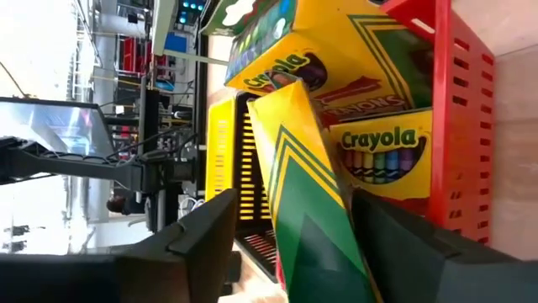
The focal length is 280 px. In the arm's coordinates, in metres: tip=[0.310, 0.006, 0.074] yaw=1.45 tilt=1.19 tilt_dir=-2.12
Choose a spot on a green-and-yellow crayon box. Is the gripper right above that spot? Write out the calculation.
Green-and-yellow crayon box: at (307, 194)
Where the gripper would land: (398, 194)
Offset right in the picture ≈ 0.017 m, after correcting for the viewing angle (in raw pixels, the point is left of the landing spot)
Offset up in the picture ≈ 0.005 m
Picture right, in the arm's axes = (cos(yaw), sin(yaw)) = (cos(1.45), sin(1.45)) = (0.121, 0.993)
Picture up, in the arm's axes = (-sin(yaw), cos(yaw)) = (-0.993, 0.121)
Move = offset right · picture right + offset up · picture up = 0.017 · (0.121, 0.993) + 0.005 · (-0.993, 0.121) = (-0.003, 0.017) m
Target = tip + move = (0.310, 0.006) + (-0.003, 0.017) = (0.307, 0.023) m
Length of the move = √((-0.003)² + 0.017²) = 0.017 m
Lined up (within 0.02 m)? 0.017 < 0.02, so yes
